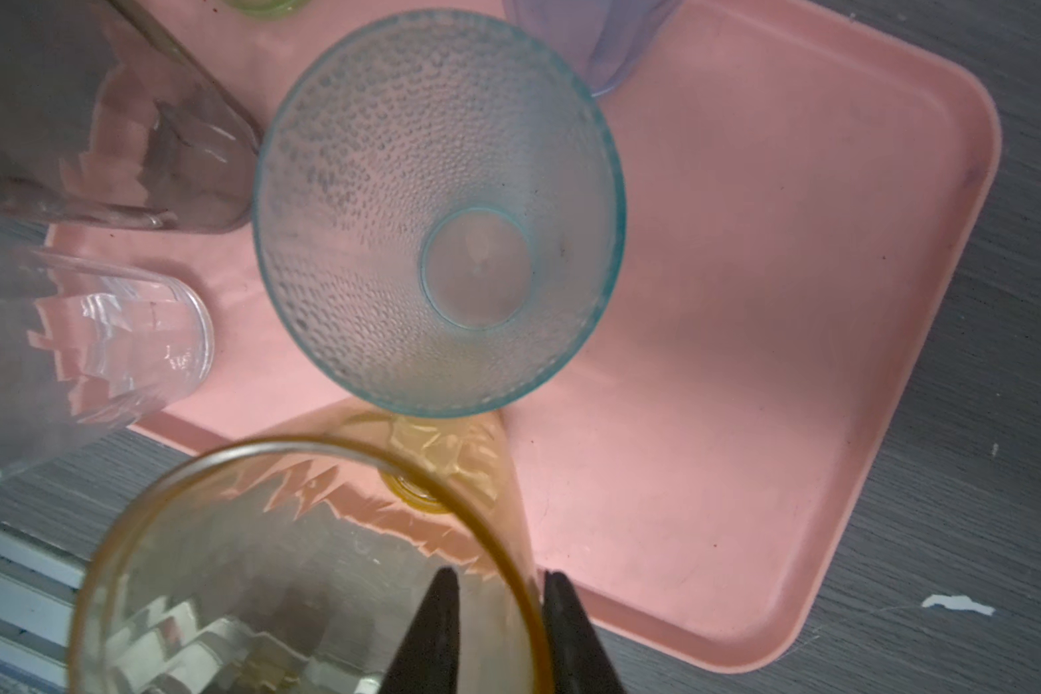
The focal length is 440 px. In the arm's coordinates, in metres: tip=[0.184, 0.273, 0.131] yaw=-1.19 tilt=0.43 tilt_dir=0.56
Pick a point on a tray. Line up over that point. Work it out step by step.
Tray: pixel (807, 142)
Going straight down, the gripper lands at: (519, 438)
Offset right in the image ~ 0.130 m
Offset up in the image ~ 0.128 m
Image right, in the arm's axes = (cos(yaw), sin(yaw)) = (cos(-1.19), sin(-1.19)) = (0.372, -0.928)
Image up, in the arm's axes = (-sin(yaw), cos(yaw)) = (0.928, 0.372)
Move = offset right * image right + offset up * image up = 0.130 * (0.372, -0.928) + 0.128 * (0.928, 0.372) = (0.167, -0.073) m
Goal = tip + move = (0.184, 0.273) + (0.167, -0.073) = (0.351, 0.200) m
Distance to move = sqrt(0.167**2 + (-0.073)**2) = 0.182 m
Lined up already (within 0.02 m)? 0.182 >= 0.02, so no
